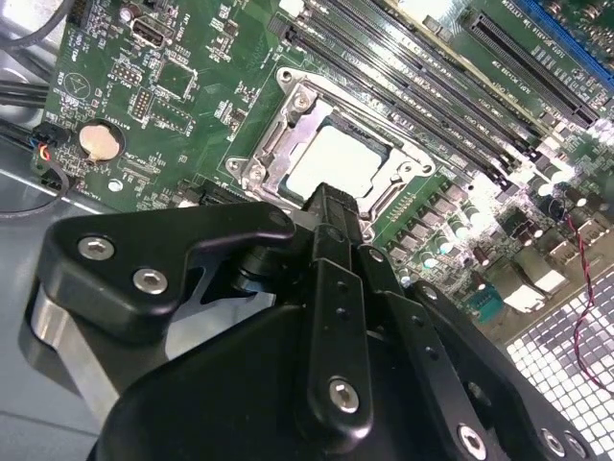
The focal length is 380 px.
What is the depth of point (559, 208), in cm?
22.3
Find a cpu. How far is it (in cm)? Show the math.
Pixel: (337, 159)
Endpoints: (305, 153), (366, 192)
Size in the image = √((366 − 305)² + (192 − 153)²) = 72 px
Actual size ≈ 4.3 cm
Depth = focal length × actual size ÷ size in the image = 380 × 4.3 ÷ 72 = 22.7 cm
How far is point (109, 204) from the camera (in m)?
0.227
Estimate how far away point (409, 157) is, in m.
0.212
